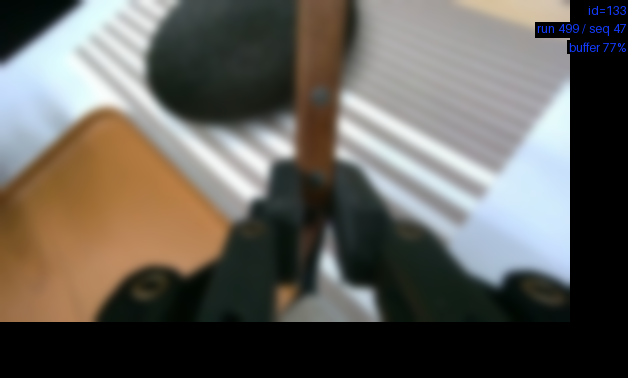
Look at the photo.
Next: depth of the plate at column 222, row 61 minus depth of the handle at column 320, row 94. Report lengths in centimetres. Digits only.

20.9

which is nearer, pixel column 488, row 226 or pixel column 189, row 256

pixel column 488, row 226

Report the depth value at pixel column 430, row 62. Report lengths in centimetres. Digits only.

24.5

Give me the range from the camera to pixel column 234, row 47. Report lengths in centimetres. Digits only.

29.3

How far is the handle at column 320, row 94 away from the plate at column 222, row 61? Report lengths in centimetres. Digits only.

23.5

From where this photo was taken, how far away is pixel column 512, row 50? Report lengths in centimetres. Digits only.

23.4

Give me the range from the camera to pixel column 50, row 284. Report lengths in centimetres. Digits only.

23.5

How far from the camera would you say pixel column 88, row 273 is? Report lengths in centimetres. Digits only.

23.1

